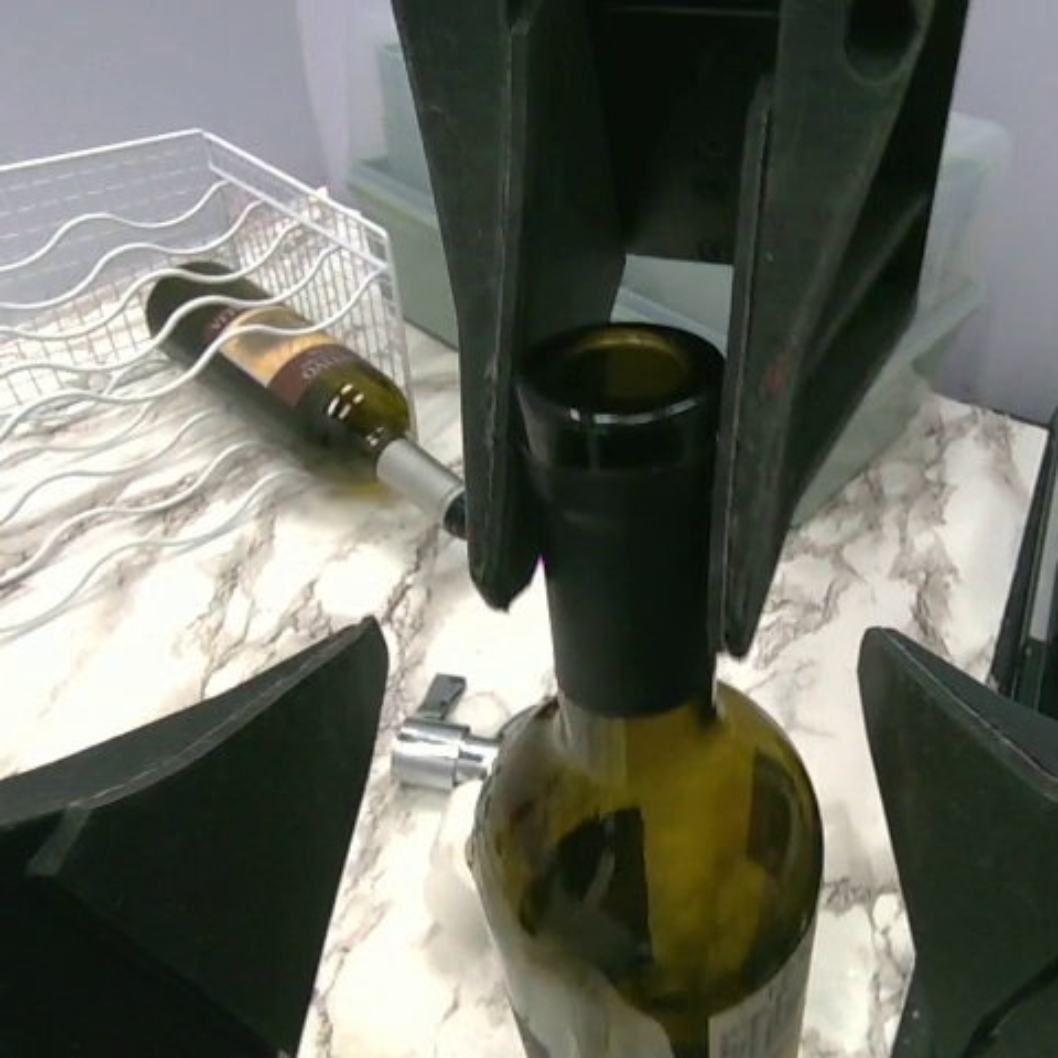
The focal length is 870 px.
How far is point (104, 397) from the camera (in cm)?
54.8
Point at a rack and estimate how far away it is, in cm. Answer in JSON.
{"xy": [87, 439], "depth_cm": 54.9}
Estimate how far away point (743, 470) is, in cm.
11.4
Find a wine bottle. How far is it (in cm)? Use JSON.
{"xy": [303, 380], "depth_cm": 48.9}
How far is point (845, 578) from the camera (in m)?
0.522
